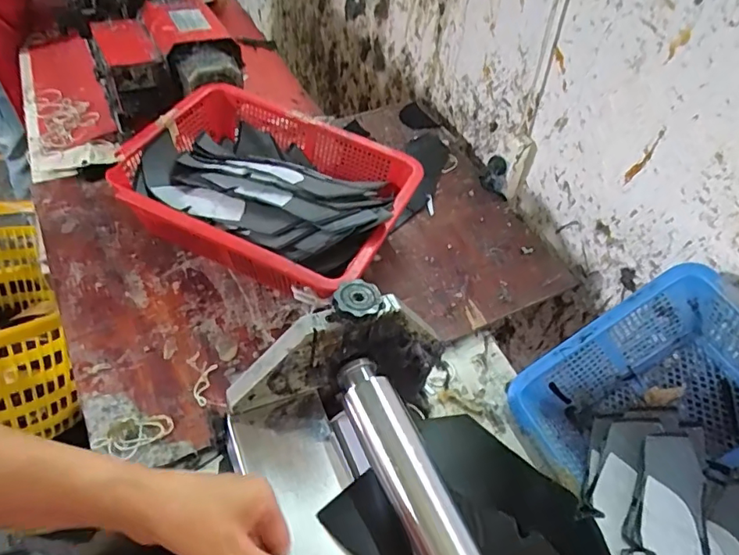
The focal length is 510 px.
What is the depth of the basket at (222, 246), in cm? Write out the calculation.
Edges: (123, 145), (383, 244)
True size: about 42.6 cm
Size in pixels = sqrt((383 - 123)^2 + (244 - 145)^2) = 278 px
Distance = focal length * true size / size in pixels = 510 * 42.6 / 278 = 78.2 cm
